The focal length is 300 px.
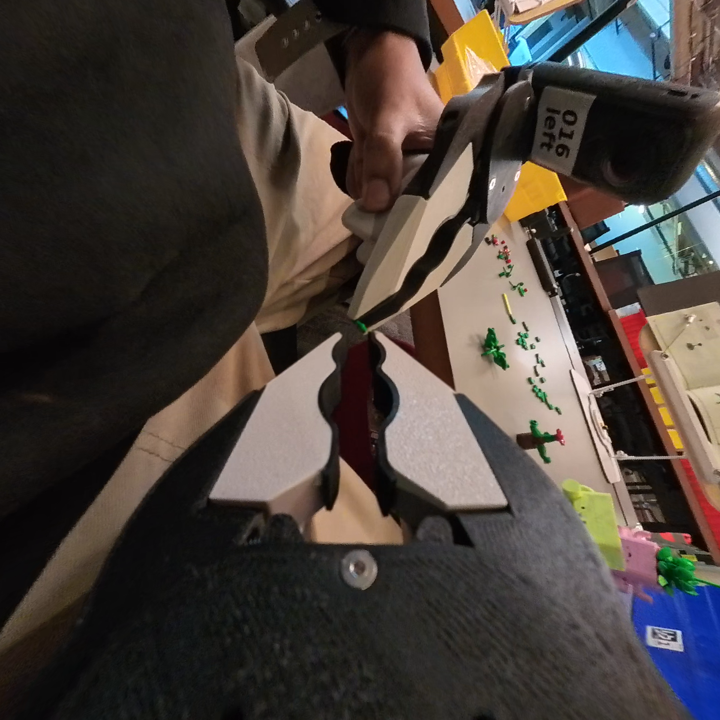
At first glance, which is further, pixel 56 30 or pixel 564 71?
pixel 564 71

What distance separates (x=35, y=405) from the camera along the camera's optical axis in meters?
0.070

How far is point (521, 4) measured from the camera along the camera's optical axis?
980 mm

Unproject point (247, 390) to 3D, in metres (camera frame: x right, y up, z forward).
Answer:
(-0.058, -0.016, 0.155)

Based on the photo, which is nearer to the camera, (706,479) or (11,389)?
(11,389)

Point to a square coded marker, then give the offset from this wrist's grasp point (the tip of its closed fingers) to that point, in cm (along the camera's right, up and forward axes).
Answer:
(663, 640), offset (34.0, -32.8, 18.6)

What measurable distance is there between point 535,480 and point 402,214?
123 mm

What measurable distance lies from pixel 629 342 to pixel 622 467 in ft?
3.396

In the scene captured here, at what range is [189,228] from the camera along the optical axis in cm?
9.8

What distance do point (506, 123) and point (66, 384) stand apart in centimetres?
21.4

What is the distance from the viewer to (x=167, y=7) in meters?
0.084

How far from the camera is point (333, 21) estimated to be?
7.31 inches

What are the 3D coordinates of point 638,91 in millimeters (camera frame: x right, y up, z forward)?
(126, 122, 137)

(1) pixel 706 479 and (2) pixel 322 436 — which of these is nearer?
(2) pixel 322 436

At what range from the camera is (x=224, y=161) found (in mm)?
109

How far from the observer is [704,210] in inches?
141.42

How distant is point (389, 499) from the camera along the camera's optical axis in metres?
0.075

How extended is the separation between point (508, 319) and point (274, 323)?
32.9cm
